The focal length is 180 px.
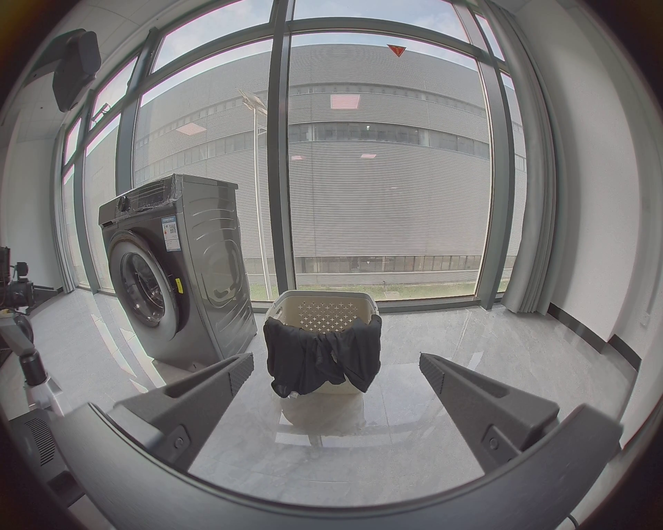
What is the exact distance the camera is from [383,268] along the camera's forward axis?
1.168 metres

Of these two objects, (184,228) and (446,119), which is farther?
(446,119)

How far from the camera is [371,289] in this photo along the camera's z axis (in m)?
1.218

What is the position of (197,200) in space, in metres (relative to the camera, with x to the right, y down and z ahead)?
(-0.460, -0.223, 0.505)

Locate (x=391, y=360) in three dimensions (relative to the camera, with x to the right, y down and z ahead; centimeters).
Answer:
(28.9, 46.0, 78.5)

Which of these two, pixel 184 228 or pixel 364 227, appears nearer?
pixel 184 228

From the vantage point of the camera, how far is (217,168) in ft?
3.131

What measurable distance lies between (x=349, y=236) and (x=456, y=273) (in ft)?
2.803

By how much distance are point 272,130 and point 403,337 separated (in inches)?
52.42

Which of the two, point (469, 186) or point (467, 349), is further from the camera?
point (469, 186)

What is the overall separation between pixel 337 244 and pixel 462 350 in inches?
37.56

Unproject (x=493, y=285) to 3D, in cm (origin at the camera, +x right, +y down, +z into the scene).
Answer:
(117.9, 14.5, 102.4)

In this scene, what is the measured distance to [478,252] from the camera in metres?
1.120

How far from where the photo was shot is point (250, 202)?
3.369 feet

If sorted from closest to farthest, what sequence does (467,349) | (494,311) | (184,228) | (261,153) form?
1. (184,228)
2. (467,349)
3. (261,153)
4. (494,311)

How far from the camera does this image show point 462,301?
116.4cm

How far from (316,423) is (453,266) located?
4.172 feet

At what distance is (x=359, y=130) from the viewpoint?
2.925 feet

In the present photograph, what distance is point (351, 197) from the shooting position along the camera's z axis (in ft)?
3.366

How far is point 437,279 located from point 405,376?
780 millimetres

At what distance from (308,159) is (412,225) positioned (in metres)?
0.759

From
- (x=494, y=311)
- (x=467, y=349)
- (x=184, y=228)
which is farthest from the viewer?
(x=494, y=311)

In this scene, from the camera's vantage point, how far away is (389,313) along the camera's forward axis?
1173 millimetres
